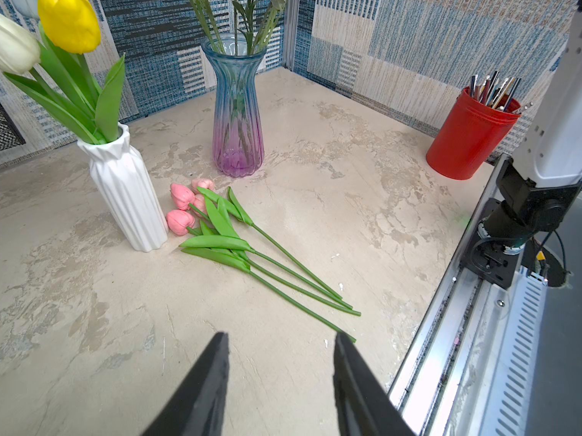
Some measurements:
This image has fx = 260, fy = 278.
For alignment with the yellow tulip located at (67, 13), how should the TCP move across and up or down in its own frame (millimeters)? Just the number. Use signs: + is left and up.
(138, 114)
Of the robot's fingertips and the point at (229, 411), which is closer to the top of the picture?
the robot's fingertips
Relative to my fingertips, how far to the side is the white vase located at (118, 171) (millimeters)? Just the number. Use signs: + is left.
188
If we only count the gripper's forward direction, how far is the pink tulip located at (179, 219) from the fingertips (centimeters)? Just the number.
28.5
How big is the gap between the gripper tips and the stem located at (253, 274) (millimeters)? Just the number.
292
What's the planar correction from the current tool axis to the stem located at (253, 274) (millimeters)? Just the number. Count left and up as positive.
(44, -175)
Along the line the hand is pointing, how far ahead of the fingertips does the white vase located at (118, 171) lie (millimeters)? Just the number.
212
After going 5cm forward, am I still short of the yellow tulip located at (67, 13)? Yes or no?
yes
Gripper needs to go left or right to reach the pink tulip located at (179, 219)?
left
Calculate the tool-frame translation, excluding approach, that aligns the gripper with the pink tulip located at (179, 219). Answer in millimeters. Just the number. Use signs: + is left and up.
(163, -119)
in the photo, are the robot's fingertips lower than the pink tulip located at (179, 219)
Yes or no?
yes
